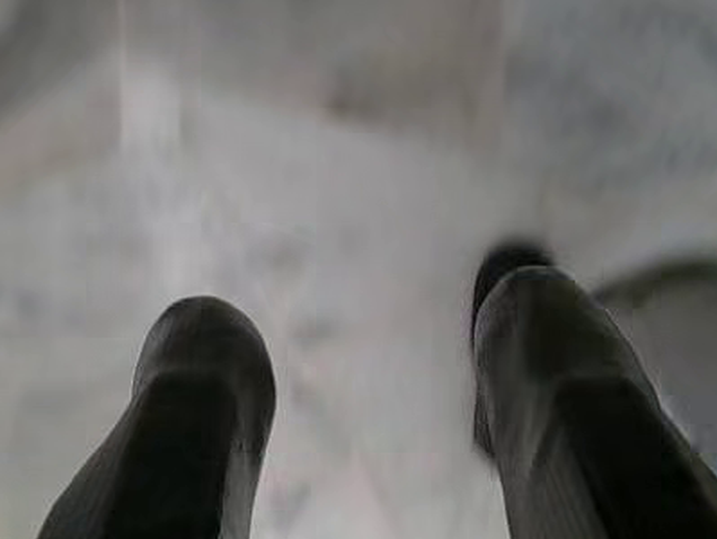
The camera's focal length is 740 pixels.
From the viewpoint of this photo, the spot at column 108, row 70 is 61.4 centimetres away.
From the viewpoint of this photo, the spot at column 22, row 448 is 64.5 centimetres away.
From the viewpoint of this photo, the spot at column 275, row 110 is 61.6 centimetres away.
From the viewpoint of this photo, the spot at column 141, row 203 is 62.2 centimetres away.
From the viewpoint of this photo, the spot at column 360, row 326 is 63.4 centimetres away.
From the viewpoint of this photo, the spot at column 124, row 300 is 63.0 centimetres away.
